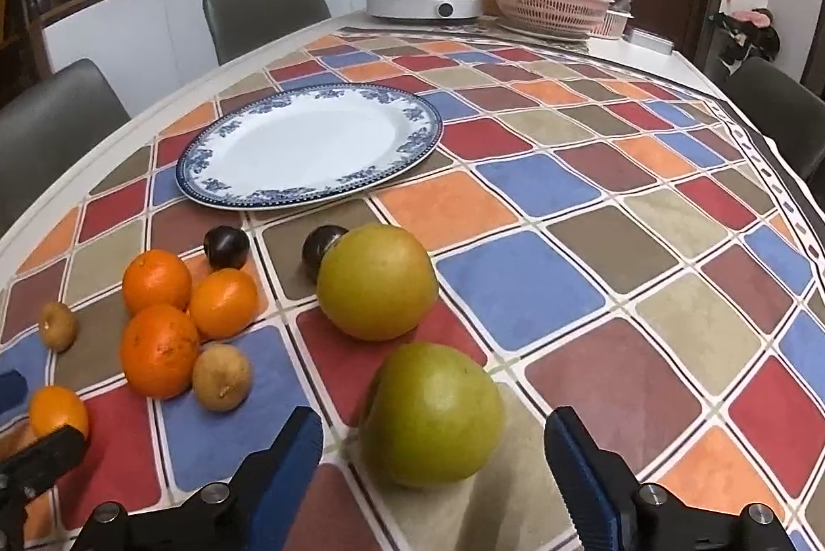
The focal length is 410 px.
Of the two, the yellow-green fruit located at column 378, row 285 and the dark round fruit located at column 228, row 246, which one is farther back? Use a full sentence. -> Of the yellow-green fruit located at column 378, row 285 and the dark round fruit located at column 228, row 246, the more distant from the viewpoint is the dark round fruit.
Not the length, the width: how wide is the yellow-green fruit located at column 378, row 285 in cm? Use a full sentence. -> From the image, the width of the yellow-green fruit located at column 378, row 285 is estimated at 4.7 cm.
